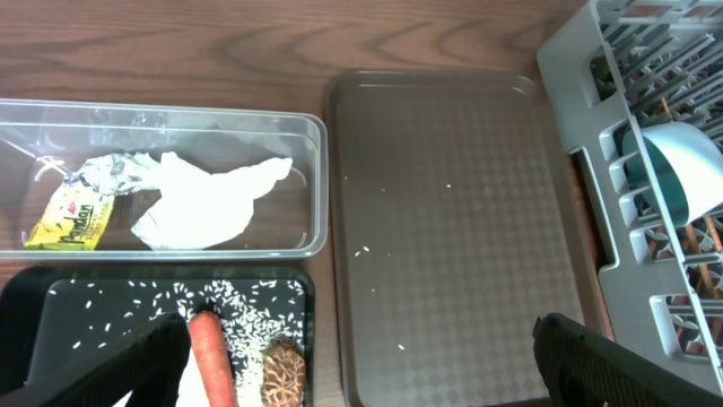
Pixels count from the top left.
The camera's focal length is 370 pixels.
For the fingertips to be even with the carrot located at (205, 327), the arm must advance 18.3 centimeters.
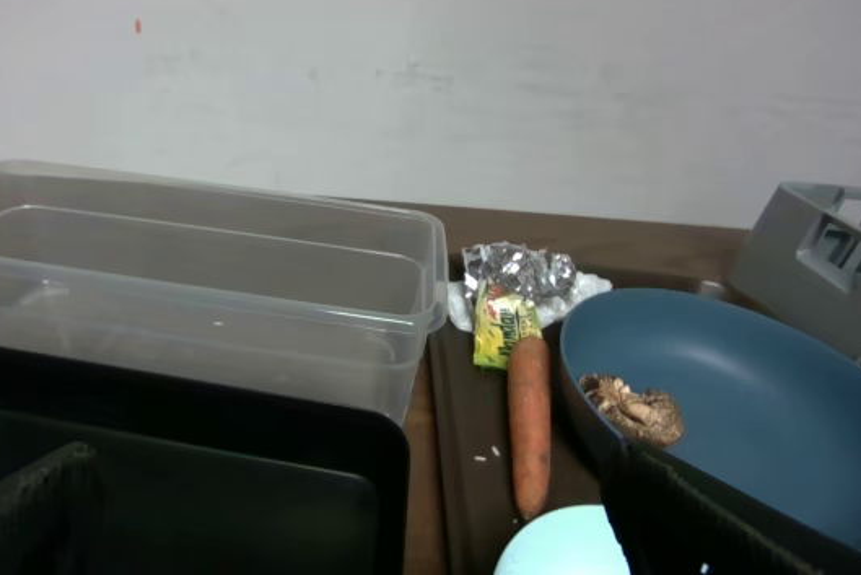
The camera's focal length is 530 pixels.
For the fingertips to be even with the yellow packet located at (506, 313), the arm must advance 27.7 centimeters.
